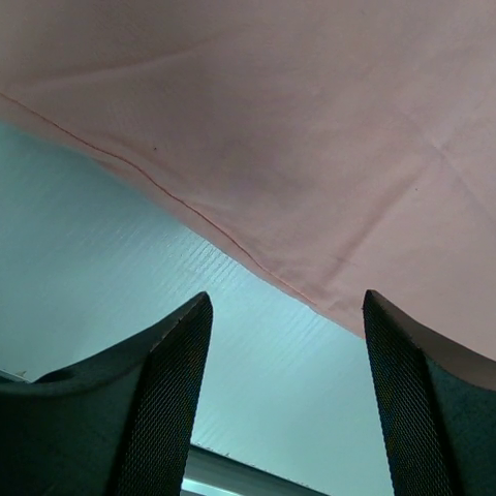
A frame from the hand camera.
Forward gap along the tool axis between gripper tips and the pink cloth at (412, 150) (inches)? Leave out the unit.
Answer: 3.2
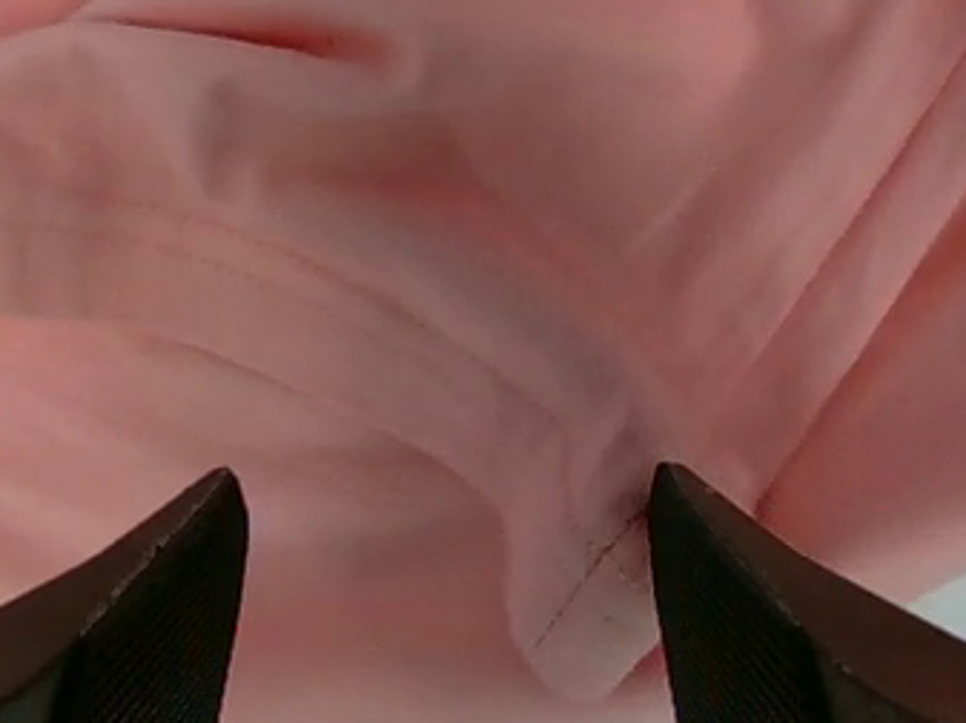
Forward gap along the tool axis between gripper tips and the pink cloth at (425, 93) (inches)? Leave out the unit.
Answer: 1.9
